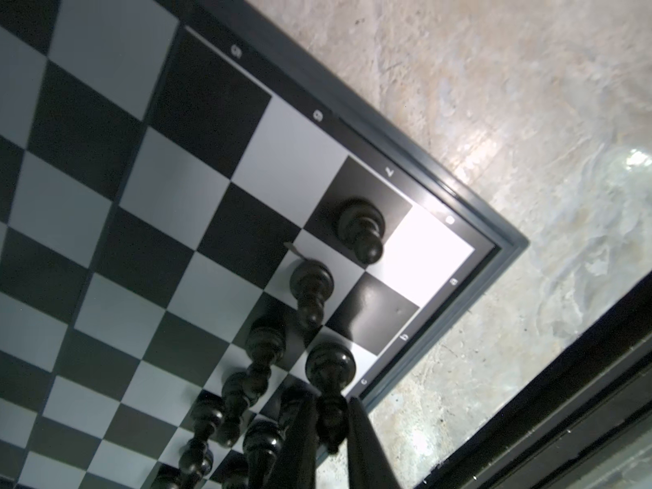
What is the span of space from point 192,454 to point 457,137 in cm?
15.1

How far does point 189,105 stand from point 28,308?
0.099 metres

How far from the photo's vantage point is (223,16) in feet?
0.245

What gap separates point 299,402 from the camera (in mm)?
117

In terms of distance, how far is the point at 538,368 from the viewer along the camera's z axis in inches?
5.60

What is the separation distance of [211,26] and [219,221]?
0.051 m

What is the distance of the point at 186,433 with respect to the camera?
129 mm

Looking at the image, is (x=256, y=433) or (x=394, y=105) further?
(x=256, y=433)

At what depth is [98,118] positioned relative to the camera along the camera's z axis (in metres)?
0.084

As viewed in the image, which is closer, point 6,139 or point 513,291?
point 6,139

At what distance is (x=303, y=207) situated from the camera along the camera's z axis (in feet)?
0.303

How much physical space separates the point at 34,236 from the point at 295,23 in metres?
0.112

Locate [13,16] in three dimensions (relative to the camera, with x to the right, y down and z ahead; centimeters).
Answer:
(-8.3, -5.7, 7.6)

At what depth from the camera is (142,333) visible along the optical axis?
109 mm

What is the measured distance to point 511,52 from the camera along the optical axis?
0.095 m

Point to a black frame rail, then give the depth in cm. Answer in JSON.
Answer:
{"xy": [579, 402], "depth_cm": 14.8}

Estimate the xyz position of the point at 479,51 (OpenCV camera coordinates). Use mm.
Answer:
(53, -62, 95)
